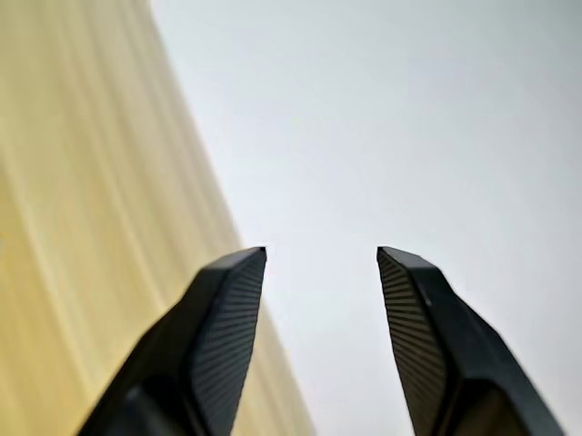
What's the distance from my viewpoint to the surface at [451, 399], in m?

Depth: 0.057 m.

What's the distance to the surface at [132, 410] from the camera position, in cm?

It's roughly 5.2 cm from the lens.

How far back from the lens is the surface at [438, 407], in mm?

The depth is 60 mm.

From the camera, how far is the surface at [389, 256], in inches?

Depth: 3.3 in.

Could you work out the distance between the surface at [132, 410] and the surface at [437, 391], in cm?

Roughly 6.2 cm.

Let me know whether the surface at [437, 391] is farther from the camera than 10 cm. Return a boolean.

False

